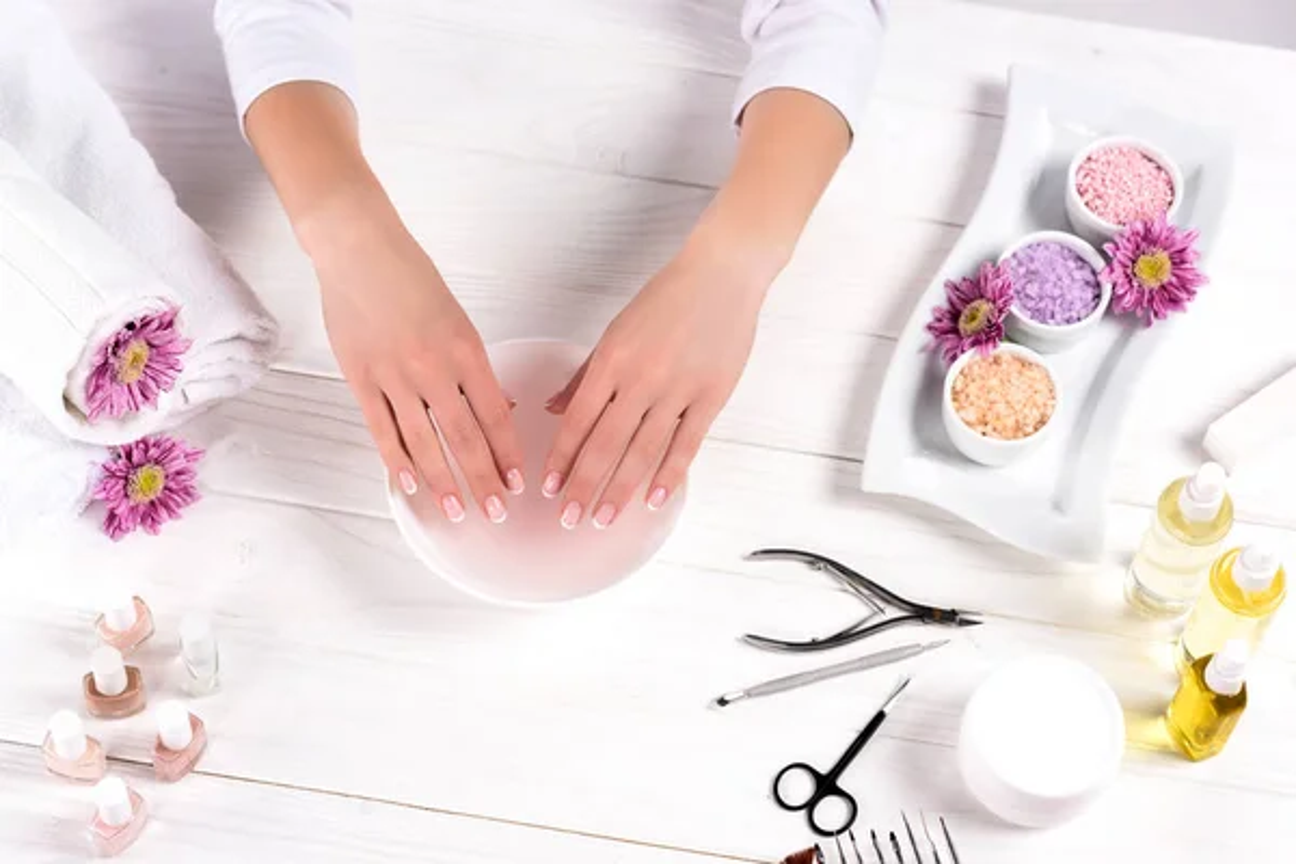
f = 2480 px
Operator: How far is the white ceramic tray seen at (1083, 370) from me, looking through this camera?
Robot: Approximately 138.3 centimetres.
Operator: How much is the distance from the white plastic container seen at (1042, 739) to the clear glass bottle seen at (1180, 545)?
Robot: Approximately 12.5 centimetres.
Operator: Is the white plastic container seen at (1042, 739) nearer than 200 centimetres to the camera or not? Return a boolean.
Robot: True
